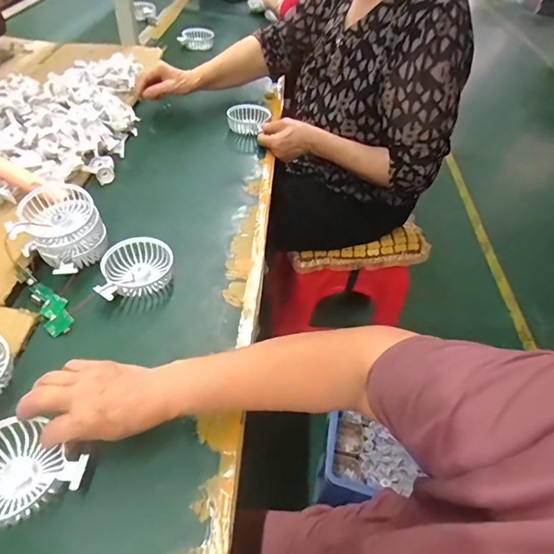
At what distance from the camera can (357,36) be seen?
28.37 inches

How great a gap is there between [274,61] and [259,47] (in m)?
0.074

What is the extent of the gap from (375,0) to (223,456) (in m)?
0.742

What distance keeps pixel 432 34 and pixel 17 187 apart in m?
0.668

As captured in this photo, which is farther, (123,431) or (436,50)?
(436,50)

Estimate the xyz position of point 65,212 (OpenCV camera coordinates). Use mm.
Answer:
(-283, -87, 541)

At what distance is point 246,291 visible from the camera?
0.534 metres

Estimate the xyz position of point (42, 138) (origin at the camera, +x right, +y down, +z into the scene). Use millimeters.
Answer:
(-393, -232, 676)

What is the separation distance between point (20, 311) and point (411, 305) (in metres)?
1.664

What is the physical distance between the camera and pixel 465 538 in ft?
0.734

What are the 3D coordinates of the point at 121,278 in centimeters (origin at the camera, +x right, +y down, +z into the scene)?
(-20.3, 0.1, 52.7)

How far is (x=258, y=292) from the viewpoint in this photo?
0.529 m

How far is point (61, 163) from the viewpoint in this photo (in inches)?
25.59

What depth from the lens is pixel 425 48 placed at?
636mm

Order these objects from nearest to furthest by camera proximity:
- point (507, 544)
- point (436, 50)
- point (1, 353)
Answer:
1. point (507, 544)
2. point (1, 353)
3. point (436, 50)

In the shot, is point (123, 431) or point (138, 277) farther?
point (138, 277)

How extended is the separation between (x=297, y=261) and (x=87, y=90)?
1.930 ft

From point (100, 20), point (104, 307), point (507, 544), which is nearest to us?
point (507, 544)

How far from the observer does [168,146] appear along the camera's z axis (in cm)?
83.4

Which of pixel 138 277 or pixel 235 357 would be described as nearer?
pixel 235 357

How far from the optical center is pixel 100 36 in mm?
1450

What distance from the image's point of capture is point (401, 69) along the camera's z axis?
66.8 cm

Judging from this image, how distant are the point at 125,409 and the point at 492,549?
0.919ft
